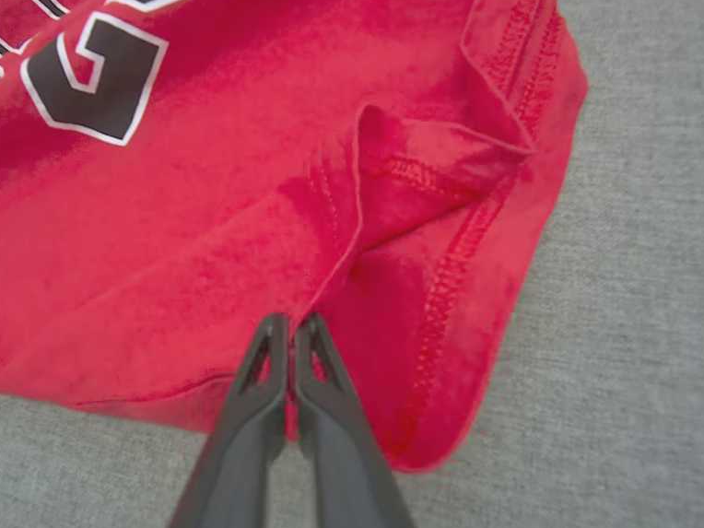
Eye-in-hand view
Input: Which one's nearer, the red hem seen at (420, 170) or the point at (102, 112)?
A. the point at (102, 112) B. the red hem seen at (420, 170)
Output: B
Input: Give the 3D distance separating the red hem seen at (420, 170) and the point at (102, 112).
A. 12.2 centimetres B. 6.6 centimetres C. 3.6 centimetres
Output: A
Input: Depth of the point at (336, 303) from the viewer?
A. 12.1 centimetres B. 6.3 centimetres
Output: A
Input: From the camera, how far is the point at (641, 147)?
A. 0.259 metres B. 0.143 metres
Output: B
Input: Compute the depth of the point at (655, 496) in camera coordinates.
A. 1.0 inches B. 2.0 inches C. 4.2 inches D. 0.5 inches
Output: C
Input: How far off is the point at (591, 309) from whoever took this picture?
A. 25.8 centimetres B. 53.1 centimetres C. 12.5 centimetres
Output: C
